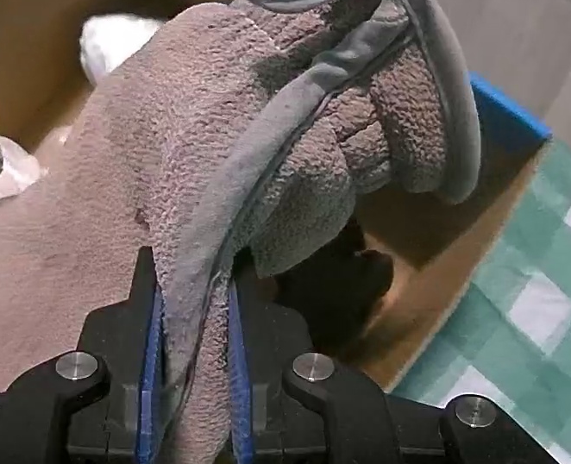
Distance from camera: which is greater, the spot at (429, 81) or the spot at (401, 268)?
the spot at (401, 268)

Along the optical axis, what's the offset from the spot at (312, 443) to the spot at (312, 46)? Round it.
4 cm

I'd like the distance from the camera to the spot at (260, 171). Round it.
10 cm

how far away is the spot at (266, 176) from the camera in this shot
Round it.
11 cm

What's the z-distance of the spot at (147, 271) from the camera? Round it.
10 cm

